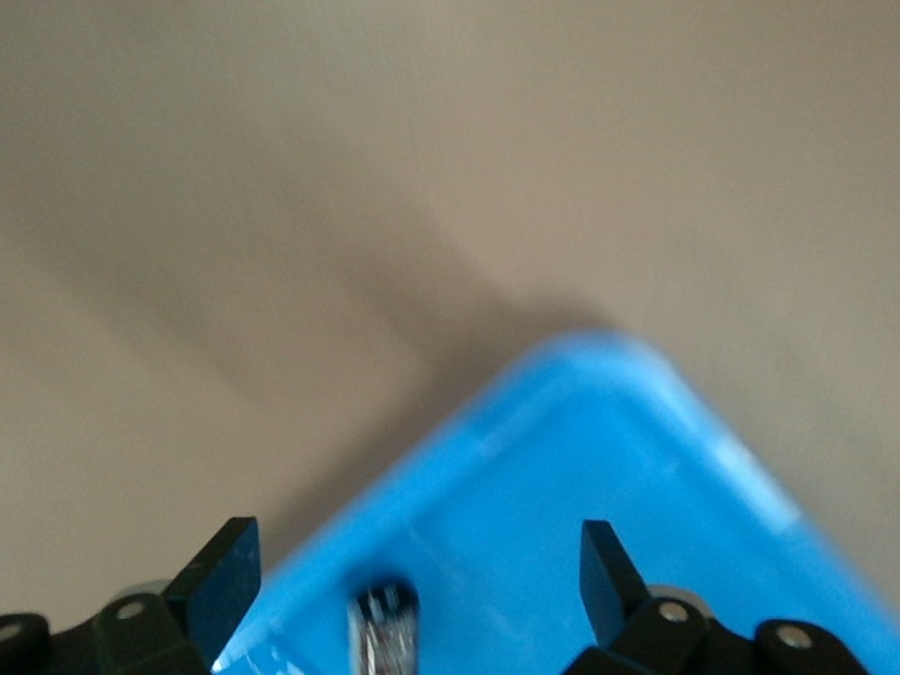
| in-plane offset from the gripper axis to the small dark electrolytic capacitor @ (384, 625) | left 1.8 centimetres, down 5.6 centimetres |
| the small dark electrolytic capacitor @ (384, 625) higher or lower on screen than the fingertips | lower |
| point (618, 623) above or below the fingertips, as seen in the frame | below |
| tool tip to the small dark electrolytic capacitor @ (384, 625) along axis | 4.9 centimetres |
